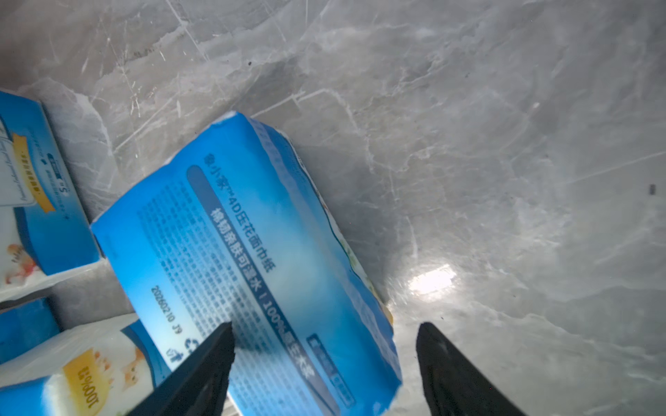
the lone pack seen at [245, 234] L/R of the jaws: left
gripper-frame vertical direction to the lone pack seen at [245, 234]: up
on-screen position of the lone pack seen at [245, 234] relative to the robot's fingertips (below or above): above
